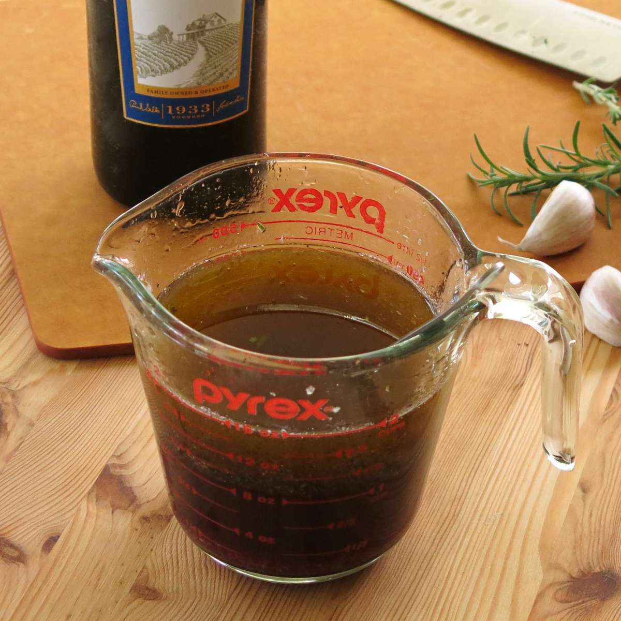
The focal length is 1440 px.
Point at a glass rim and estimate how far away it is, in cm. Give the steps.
Location: (269, 359)
Opposite edges: (92, 263), (464, 288)
Size in the image = sqrt((464 - 92)^2 + (288 - 263)^2) = 373 px
True size: about 12.3 cm
Depth = focal length * true size / size in the image = 1440 * 12.3 / 373 = 47.5 cm
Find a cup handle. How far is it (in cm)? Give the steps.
Location: (559, 340)
Opposite edges: (518, 256), (572, 467)
Size in the image = sqrt((572 - 518)^2 + (467 - 256)^2) = 218 px
True size: about 7.5 cm
Depth = focal length * true size / size in the image = 1440 * 7.5 / 218 = 49.5 cm
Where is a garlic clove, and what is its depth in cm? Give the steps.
Location: (560, 221)
Opposite edges: (525, 251), (590, 193)
Size in the image = sqrt((590 - 525)^2 + (251 - 193)^2) = 87 px
True size: about 4.4 cm
Depth = focal length * true size / size in the image = 1440 * 4.4 / 87 = 72.8 cm
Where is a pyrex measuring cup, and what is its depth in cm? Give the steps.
Location: (316, 414)
Opposite edges: (182, 526), (443, 205)
Size in the image = sqrt((443 - 182)^2 + (526 - 205)^2) = 414 px
True size: about 14.8 cm
Depth = focal length * true size / size in the image = 1440 * 14.8 / 414 = 51.5 cm
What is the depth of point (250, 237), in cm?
57.1
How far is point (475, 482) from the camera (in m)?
0.606
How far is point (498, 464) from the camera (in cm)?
61.4
